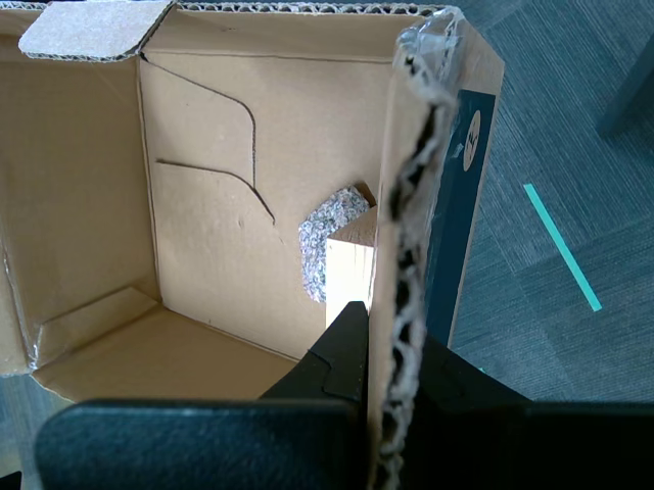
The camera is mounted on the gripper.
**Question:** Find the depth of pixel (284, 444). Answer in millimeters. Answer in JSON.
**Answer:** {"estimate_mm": 35}

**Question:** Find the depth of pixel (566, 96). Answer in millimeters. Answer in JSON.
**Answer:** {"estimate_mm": 230}

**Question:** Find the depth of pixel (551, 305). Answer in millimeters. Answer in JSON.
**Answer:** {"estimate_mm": 245}

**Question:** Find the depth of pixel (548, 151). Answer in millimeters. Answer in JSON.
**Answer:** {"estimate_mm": 235}

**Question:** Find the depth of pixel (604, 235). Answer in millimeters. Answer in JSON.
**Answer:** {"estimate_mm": 225}

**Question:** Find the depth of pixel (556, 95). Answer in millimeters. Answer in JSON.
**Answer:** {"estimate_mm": 233}

